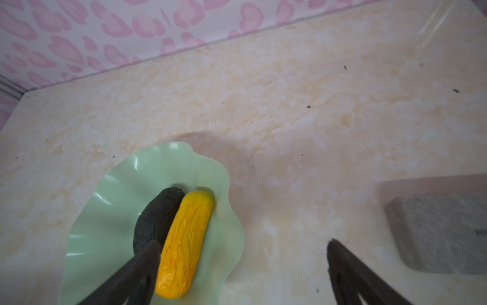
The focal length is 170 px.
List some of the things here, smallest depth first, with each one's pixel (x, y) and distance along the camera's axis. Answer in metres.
1. yellow clay piece: [180, 254], 0.202 m
2. black clay piece: [155, 222], 0.219 m
3. green scalloped plate: [100, 240], 0.227 m

